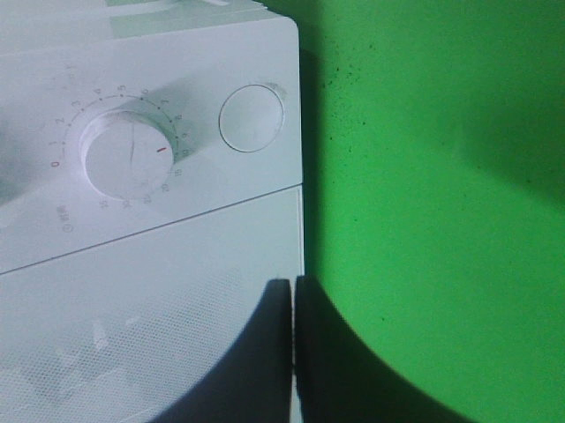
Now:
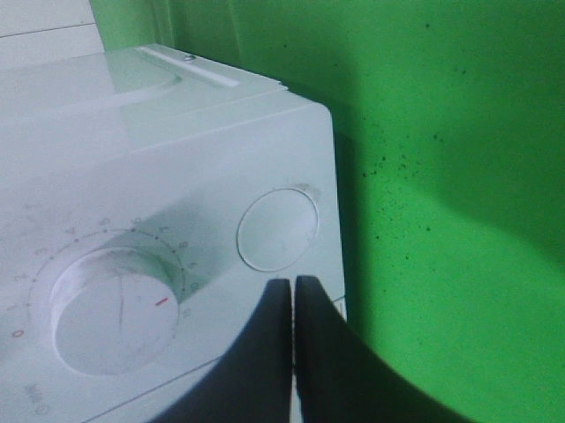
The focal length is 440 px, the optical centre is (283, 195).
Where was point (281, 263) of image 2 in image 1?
[252, 146]
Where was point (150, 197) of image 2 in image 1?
[156, 74]
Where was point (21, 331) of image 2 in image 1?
[57, 163]
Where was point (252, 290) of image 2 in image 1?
[229, 164]
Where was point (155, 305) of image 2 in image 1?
[157, 151]
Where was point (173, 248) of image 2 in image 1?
[170, 119]
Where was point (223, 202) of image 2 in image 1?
[210, 87]
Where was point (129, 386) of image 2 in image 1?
[132, 223]
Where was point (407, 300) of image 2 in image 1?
[347, 185]
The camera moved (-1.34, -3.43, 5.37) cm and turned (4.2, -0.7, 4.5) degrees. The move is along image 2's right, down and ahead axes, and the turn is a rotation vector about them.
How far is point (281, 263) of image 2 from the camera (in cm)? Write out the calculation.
Match in image 1: (252, 146)
Lens distortion: small
Corrected for the turn = (252, 146) rotated by (-4.2, 0.7, -4.5) degrees = (255, 181)
Shift in y = 181 - 263 = -82 px
Pixels from centre = 181 - 195 = -14 px
Depth = (focal length * move down - pixels from centre * move ahead) / shift = (440 * (-3.43) - (-14) * 5.37) / (-82) = (-1509.2 - (-75.18)) / (-82) = -1434.02 / (-82) = 17.5 cm
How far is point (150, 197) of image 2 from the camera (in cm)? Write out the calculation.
Match in image 1: (156, 74)
Lens distortion: small
Corrected for the turn = (156, 74) rotated by (-4.2, 0.7, -4.5) degrees = (156, 118)
Shift in y = 118 - 197 = -79 px
Pixels from centre = 118 - 195 = -77 px
Depth = (focal length * move down - pixels from centre * move ahead) / shift = (440 * (-3.43) - (-77) * 5.37) / (-79) = (-1509.2 - (-413.49)) / (-79) = -1095.71 / (-79) = 13.9 cm
